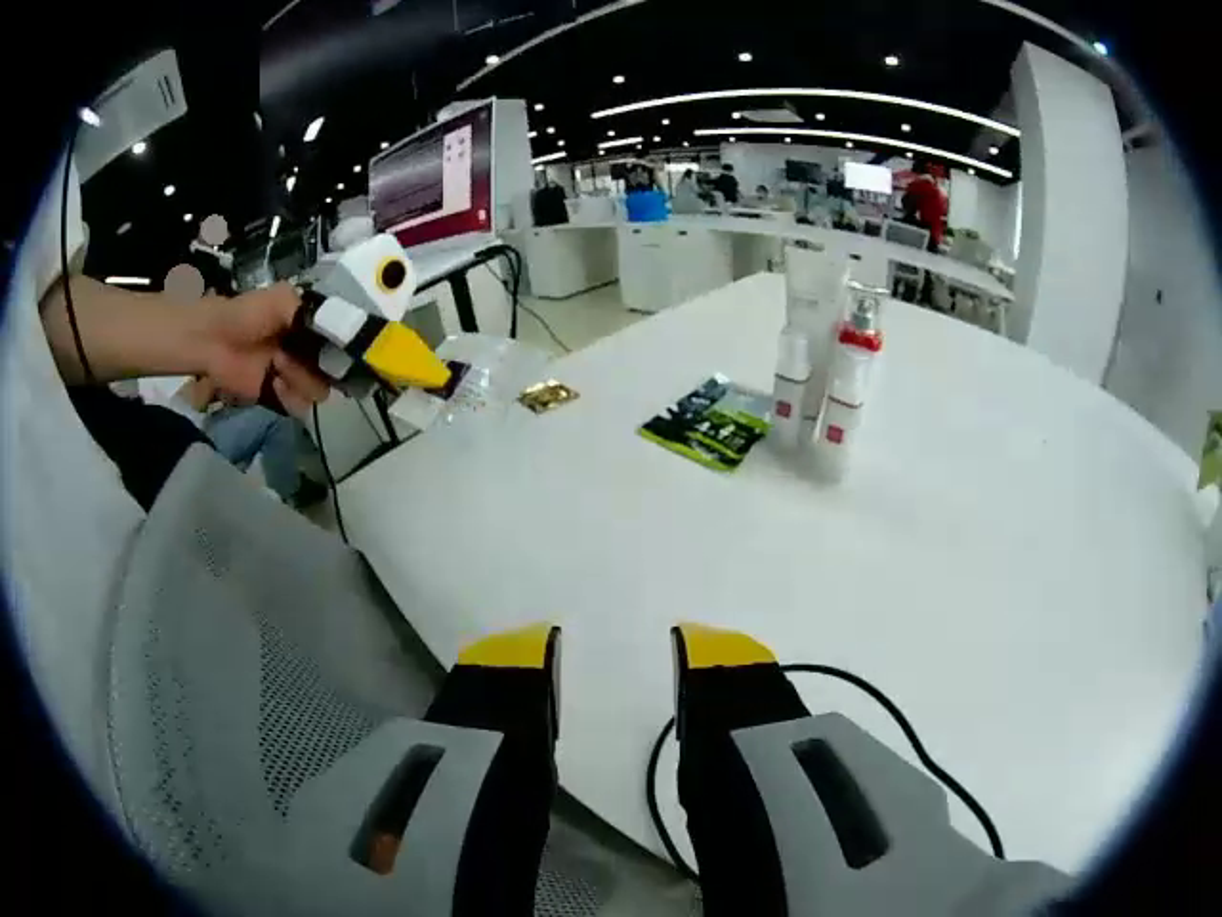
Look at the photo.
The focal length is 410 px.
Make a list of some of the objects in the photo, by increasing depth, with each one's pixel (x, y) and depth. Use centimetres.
- green black packet: [716, 425], 40.0 cm
- gold foil packet: [541, 398], 48.6 cm
- computer monitor: [434, 184], 49.8 cm
- computer monitor: [860, 176], 311.5 cm
- computer monitor: [797, 170], 395.4 cm

